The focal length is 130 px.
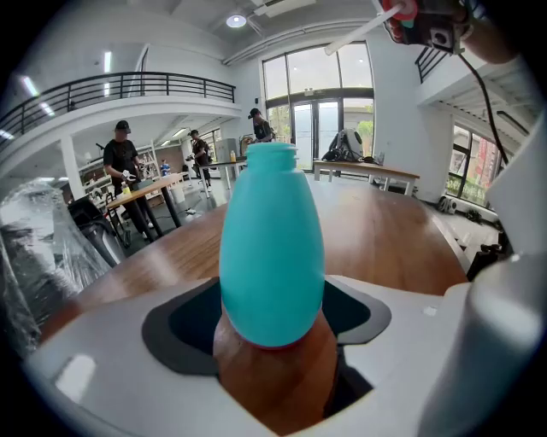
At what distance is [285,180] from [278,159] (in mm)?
15

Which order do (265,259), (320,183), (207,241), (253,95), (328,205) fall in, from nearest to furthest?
(265,259) → (207,241) → (328,205) → (320,183) → (253,95)

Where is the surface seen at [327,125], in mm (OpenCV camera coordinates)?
(1624, -2636, 3233)

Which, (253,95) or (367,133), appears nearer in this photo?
(367,133)

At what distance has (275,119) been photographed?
388.3cm

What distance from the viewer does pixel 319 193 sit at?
41.9 centimetres

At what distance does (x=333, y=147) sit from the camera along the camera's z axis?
4.584 ft

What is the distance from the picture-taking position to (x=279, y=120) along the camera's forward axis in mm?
3860

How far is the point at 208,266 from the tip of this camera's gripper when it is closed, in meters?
0.124

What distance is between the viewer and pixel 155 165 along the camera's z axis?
8.102ft

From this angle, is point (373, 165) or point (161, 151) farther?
point (161, 151)

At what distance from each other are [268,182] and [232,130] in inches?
226.37

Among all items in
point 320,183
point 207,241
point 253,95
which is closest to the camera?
point 207,241

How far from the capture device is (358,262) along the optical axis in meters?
0.159

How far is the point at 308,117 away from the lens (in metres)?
3.366

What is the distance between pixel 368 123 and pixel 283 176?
14.311 ft

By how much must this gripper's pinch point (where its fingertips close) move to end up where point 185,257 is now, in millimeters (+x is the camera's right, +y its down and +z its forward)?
(-158, 20, 80)

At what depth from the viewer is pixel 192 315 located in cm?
6.4

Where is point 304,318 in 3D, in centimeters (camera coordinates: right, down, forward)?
(2.5, 8.3, 8.5)

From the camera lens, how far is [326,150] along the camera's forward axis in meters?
3.578

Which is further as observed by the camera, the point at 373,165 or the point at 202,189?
the point at 202,189

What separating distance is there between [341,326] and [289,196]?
0.343 feet

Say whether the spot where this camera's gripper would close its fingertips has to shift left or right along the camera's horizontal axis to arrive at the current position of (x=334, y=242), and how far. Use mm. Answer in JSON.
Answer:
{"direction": "right", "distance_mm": 95}

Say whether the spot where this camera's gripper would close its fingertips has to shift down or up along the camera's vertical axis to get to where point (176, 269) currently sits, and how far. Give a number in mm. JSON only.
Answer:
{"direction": "down", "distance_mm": 33}

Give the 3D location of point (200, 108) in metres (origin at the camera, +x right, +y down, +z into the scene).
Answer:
(-2.098, -3.068, 2.825)

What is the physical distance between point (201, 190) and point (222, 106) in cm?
286.7

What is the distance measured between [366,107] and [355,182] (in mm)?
2130
